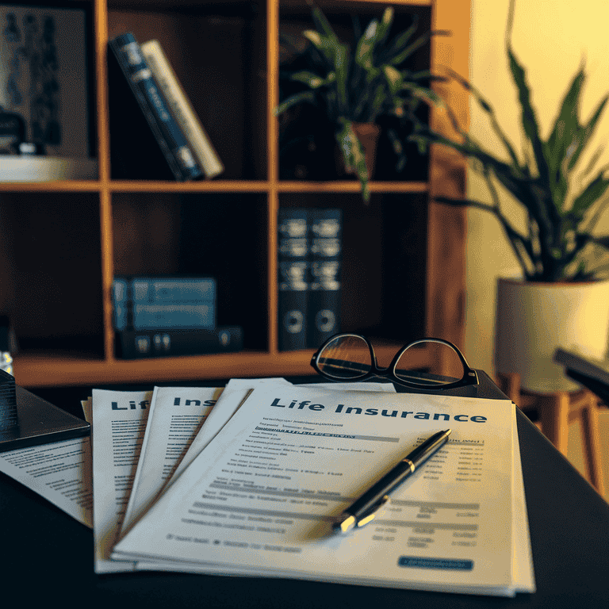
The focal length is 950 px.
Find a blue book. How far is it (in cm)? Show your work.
Position in the image: (155, 109)
Edge pixels: (118, 37), (189, 178)
Span in the image = sqrt((189 - 118)^2 + (178 - 37)^2) = 158 px
Actual span: about 22.2 cm
Depth = focal length * actual span / span in the image = 950 * 22.2 / 158 = 133.5 cm
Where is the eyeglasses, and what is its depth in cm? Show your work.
Position in the image: (400, 369)
Edge pixels: (314, 356), (474, 370)
Span in the image = sqrt((474 - 314)^2 + (370 - 356)^2) = 161 px
Actual span: about 14.1 cm
Depth = focal length * actual span / span in the image = 950 * 14.1 / 161 = 83.2 cm
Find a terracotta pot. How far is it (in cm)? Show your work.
Position in the image: (367, 145)
Edge pixels: (350, 174), (374, 124)
Span in the image = sqrt((374 - 350)^2 + (174 - 124)^2) = 55 px
Actual span: about 8.2 cm
Depth = focal length * actual span / span in the image = 950 * 8.2 / 55 = 141.6 cm
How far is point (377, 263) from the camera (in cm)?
162.7
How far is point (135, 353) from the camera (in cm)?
134.8
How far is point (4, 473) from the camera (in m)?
0.68
